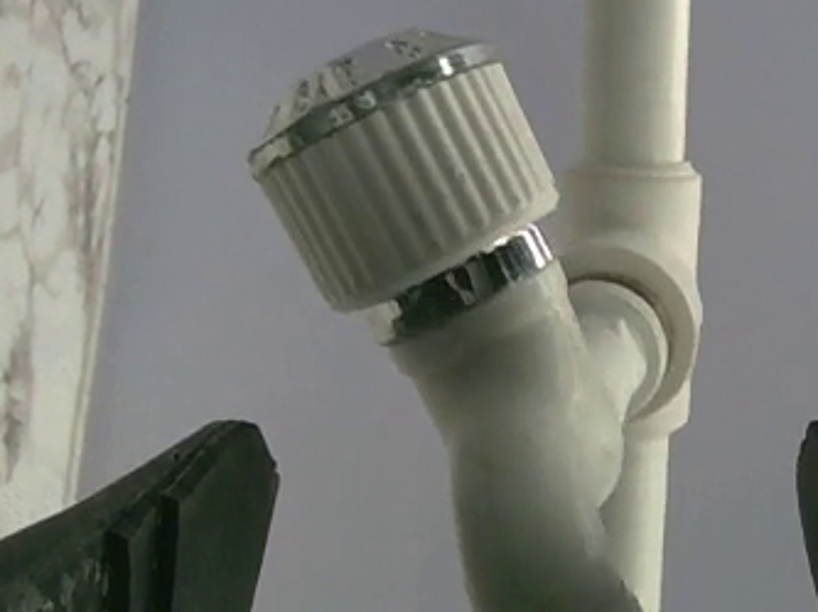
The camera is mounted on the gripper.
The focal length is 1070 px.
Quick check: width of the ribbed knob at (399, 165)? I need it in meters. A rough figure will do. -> 0.04m
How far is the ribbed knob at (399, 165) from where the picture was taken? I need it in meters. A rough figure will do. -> 0.14m
